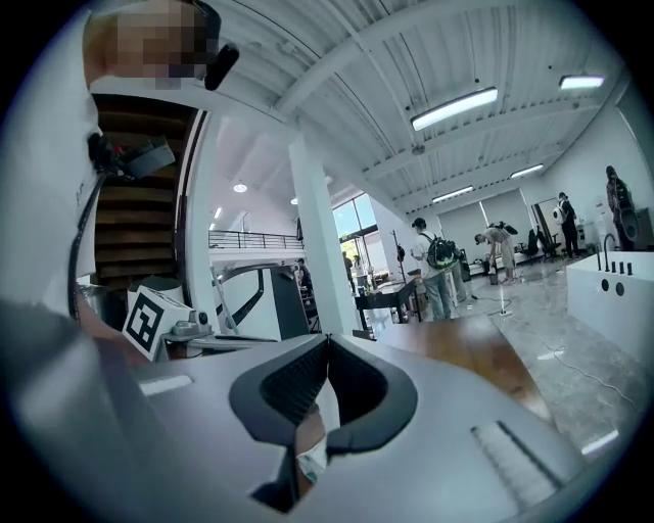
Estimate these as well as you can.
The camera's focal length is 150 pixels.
**Question:** For this image, is the spot at (348, 155) less than 3 ft away from the camera?
(1) Yes (2) No
**Answer:** (2) No

**Question:** So how far is the spot at (283, 140) from the spot at (348, 155)?
(1) 1.9 ft (2) 1.0 ft (3) 7.5 ft (4) 3.8 ft
**Answer:** (4) 3.8 ft

**Question:** From where this photo was taken, how far away is the spot at (451, 281)?
(1) 14.6 ft (2) 7.9 ft (3) 49.3 ft (4) 26.8 ft
**Answer:** (2) 7.9 ft

**Question:** Camera distance of the spot at (355, 183)?
(1) 8.1 ft (2) 13.5 ft (3) 4.9 ft
**Answer:** (1) 8.1 ft

**Question:** Depth estimate for the spot at (283, 140), please.
(1) 8.8 ft (2) 17.4 ft (3) 4.4 ft (4) 34.6 ft
**Answer:** (3) 4.4 ft

**Question:** Pick the nearer of the spot at (441, 156) and the spot at (312, 140).
(1) the spot at (441, 156) (2) the spot at (312, 140)
**Answer:** (2) the spot at (312, 140)

**Question:** How far back from the lens is the spot at (358, 153)?
(1) 13.2 ft (2) 3.6 ft (3) 6.9 ft
**Answer:** (3) 6.9 ft

**Question:** What's the length of the vector from the spot at (355, 183) to the spot at (451, 281)?
(1) 2.2 ft (2) 4.3 ft (3) 8.2 ft
**Answer:** (3) 8.2 ft

